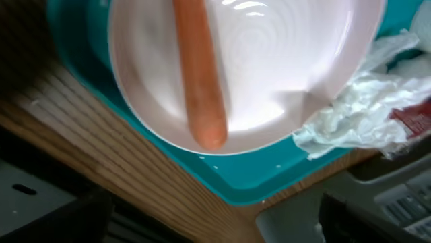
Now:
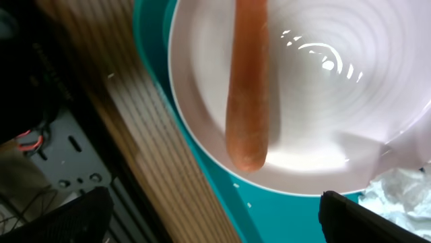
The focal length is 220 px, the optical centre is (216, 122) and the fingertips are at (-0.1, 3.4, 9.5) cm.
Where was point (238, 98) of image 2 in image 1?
[197, 95]
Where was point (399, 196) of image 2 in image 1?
[324, 131]
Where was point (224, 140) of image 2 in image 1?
[187, 129]
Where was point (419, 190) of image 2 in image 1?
[332, 120]
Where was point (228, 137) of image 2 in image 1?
[194, 129]
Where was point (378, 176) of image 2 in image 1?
[308, 120]
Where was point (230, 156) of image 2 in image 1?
[199, 143]
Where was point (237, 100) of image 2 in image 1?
[196, 98]
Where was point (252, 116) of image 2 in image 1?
[213, 108]
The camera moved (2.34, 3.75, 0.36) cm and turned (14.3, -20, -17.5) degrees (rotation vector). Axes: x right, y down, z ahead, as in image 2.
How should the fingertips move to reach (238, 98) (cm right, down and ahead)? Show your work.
Same point in image 1: (197, 95)
Lens distortion: small
With the camera's turn undone = (197, 95) rotated by (-14.3, 20, 17.5) degrees = (275, 157)
Parallax in y = 157 - 98 = 59 px
Pixels from centre = 157 - 122 = 35 px
Depth = (focal length · move down - pixels from centre · move ahead) / parallax = (220 · 3.75 - 35 · 0.36) / 59 = (825 - 12.6) / 59 = 812.4 / 59 = 13.8 cm
Right of the camera = (x - centre x) · depth / focal length = (238 - 216) · 13.8 / 220 = 1.4 cm
Down from the camera = (y - centre y) · depth / focal length = (98 - 122) · 13.8 / 220 = -1.5 cm
Offset = (right, down, depth) - fingertips = (1.4, -1.5, 13.8) - (-0.1, 3.4, 9.5) = (1.5, -4.9, 4.3) cm
Between the fingers? no
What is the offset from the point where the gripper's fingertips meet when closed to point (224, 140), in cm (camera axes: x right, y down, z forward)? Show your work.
Same point in image 1: (187, 129)
Lens distortion: small
With the camera's turn undone = (187, 129) rotated by (-14.3, 20, 17.5) degrees = (255, 188)
Parallax in y = 188 - 140 = 48 px
Pixels from centre = 188 - 122 = 66 px
Depth = (focal length · move down - pixels from centre · move ahead) / parallax = (220 · 3.75 - 66 · 0.36) / 48 = (825 - 23.76) / 48 = 801.24 / 48 = 16.7 cm
Right of the camera = (x - centre x) · depth / focal length = (224 - 216) · 16.7 / 220 = 0.6 cm
Down from the camera = (y - centre y) · depth / focal length = (140 - 122) · 16.7 / 220 = 1.4 cm
Offset = (right, down, depth) - fingertips = (0.6, 1.4, 16.7) - (-0.1, 3.4, 9.5) = (0.7, -2.0, 7.2) cm
Between the fingers? no
